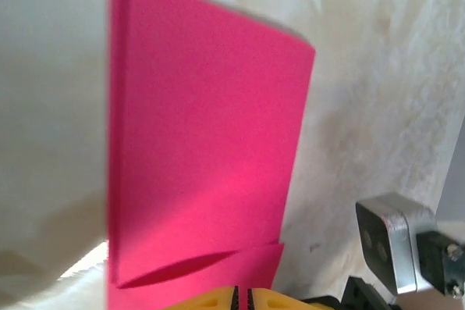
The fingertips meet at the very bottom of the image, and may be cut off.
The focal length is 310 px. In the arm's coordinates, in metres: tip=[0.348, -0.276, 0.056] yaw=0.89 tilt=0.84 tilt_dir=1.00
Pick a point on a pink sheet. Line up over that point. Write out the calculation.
Pink sheet: pixel (209, 83)
Where the gripper would land: (167, 253)
Offset right in the picture ≈ 0.022 m
Offset up in the picture ≈ 0.062 m
Picture right, in the arm's axes = (cos(yaw), sin(yaw)) = (cos(0.89), sin(0.89)) = (0.629, 0.777)
Picture up, in the arm's axes = (-sin(yaw), cos(yaw)) = (-0.777, 0.629)
Move = offset right * picture right + offset up * picture up = 0.022 * (0.629, 0.777) + 0.062 * (-0.777, 0.629) = (-0.034, 0.056) m
Goal = tip + move = (0.348, -0.276) + (-0.034, 0.056) = (0.314, -0.220) m
Distance to move = sqrt((-0.034)^2 + 0.056^2) = 0.066 m
Lined up before the move (within 0.02 m)? 0.066 >= 0.02, so no
